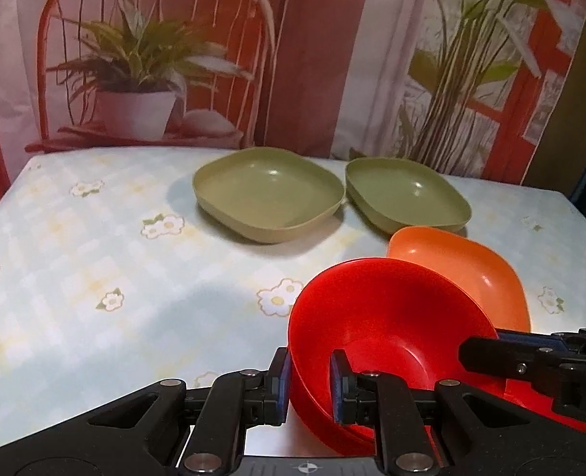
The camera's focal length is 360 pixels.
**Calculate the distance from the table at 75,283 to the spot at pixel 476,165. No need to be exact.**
610mm.

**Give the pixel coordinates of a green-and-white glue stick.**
Not found.

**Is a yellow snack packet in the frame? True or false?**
False.

